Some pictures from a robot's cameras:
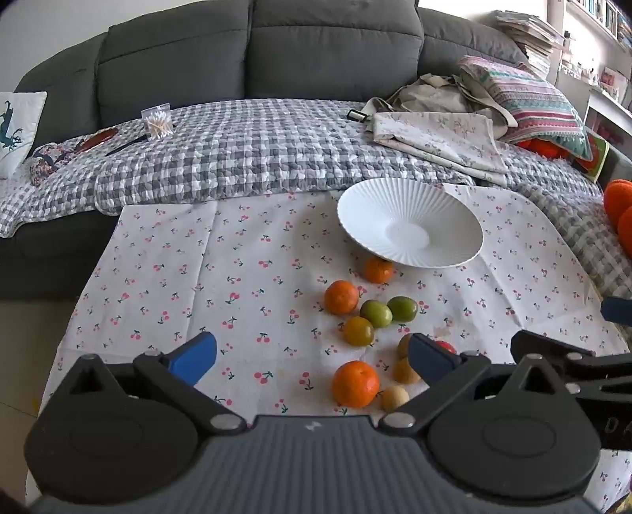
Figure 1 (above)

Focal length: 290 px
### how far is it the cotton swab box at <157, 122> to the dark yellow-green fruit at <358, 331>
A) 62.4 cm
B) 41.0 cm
A

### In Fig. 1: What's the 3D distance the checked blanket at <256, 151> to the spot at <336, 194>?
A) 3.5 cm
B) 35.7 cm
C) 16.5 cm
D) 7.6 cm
C

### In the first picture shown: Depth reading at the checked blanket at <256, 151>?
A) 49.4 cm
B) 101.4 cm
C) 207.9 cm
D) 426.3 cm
A

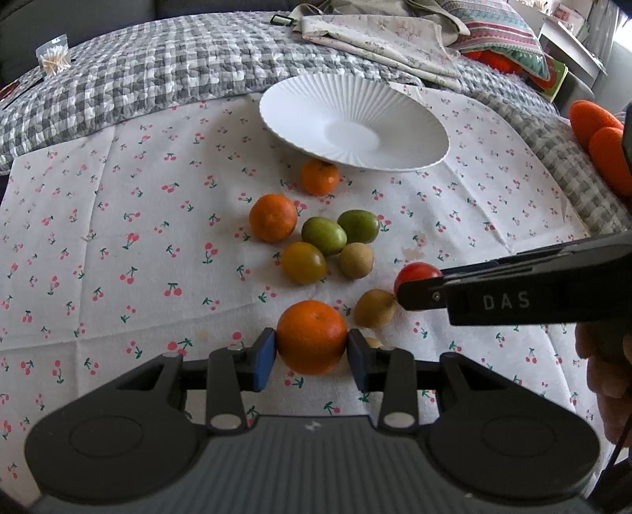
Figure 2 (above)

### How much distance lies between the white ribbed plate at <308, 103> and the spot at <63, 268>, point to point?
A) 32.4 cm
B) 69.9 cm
A

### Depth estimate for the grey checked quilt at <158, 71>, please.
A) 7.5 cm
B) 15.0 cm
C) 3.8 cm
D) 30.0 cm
D

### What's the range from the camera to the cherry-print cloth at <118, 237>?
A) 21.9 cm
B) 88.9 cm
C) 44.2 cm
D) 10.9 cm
A

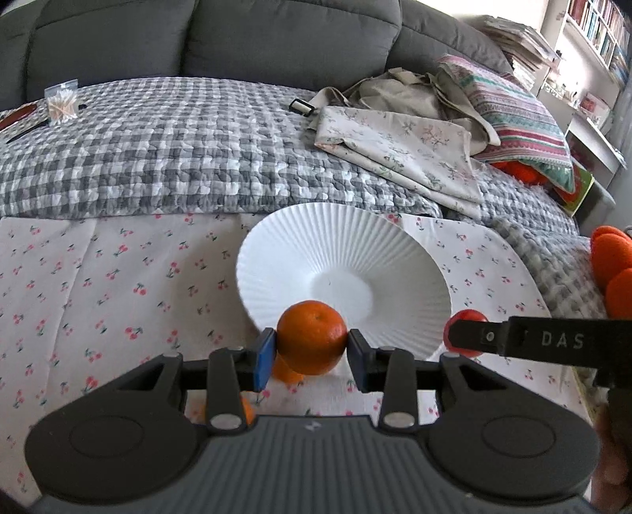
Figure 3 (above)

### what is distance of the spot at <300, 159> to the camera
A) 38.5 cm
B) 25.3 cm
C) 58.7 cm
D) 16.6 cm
A

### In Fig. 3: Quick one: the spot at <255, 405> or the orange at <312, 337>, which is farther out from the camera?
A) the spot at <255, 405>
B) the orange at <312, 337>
A

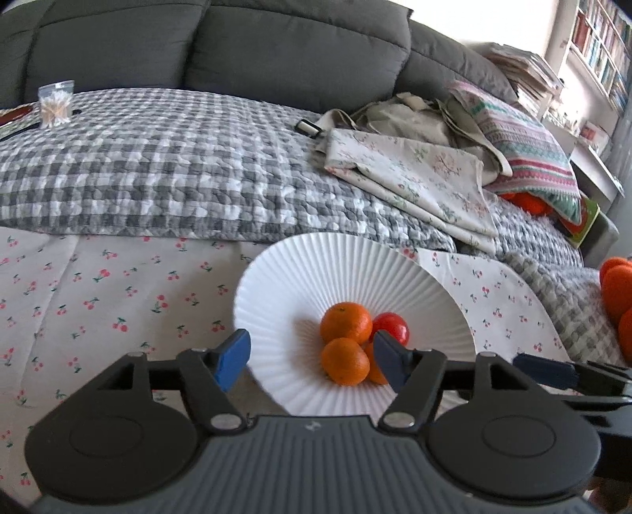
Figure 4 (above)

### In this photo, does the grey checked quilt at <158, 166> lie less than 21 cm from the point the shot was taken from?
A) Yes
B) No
B

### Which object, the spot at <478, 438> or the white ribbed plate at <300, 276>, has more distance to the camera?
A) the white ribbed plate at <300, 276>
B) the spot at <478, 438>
A

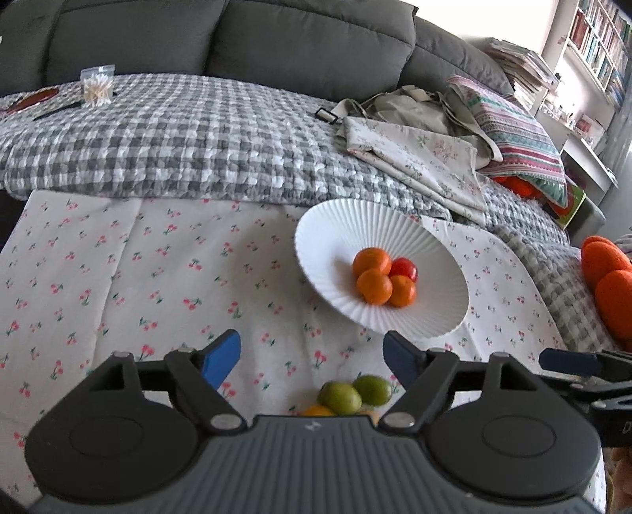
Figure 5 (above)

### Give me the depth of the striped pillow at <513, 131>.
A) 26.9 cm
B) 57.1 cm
B

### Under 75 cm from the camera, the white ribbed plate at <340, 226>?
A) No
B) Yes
B

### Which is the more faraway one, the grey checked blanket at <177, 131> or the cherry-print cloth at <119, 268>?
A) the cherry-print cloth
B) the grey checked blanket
B

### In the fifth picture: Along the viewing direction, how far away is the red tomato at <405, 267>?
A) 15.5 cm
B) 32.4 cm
B

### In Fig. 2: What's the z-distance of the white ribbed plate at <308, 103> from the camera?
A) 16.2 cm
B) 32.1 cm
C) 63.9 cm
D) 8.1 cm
B

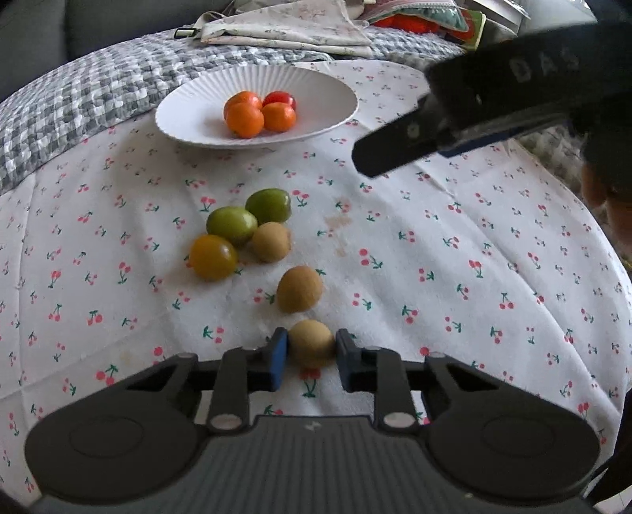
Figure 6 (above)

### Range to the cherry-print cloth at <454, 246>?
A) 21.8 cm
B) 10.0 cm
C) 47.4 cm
A

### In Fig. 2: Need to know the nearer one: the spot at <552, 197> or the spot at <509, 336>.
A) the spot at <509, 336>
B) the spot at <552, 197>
A

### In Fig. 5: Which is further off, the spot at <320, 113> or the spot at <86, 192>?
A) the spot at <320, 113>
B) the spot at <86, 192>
A

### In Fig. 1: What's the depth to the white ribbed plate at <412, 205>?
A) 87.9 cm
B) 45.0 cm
B

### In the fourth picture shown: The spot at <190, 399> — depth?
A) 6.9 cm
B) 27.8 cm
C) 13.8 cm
A

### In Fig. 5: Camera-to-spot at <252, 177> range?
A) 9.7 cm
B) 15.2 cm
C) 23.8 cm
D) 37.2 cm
D

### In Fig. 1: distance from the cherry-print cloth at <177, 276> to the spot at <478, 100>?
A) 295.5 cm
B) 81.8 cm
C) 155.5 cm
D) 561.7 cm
B

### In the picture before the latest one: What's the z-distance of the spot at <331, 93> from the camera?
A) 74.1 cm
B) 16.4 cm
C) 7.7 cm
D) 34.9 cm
A

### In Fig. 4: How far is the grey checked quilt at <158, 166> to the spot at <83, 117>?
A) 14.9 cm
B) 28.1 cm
B

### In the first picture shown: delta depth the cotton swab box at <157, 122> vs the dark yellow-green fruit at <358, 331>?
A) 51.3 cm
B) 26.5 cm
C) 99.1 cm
B

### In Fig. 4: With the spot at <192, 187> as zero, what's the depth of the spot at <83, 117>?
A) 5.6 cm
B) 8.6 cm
A

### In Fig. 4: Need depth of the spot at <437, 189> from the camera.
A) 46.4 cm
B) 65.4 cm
A

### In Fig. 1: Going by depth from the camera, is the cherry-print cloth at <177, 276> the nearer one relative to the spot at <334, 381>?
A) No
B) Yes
A

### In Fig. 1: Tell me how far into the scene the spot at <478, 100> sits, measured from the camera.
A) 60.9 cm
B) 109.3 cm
A

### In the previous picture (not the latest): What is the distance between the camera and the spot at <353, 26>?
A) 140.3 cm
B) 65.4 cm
B

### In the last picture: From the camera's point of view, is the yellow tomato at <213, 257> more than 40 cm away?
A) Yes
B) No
B

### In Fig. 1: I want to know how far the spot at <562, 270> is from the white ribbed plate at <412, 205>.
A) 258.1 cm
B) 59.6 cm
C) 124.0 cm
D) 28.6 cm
D

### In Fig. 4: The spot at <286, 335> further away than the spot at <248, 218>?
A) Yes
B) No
B

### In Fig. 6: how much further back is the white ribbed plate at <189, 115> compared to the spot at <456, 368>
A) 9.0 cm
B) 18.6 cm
B

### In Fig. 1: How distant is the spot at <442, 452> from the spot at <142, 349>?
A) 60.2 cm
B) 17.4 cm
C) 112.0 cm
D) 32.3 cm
D

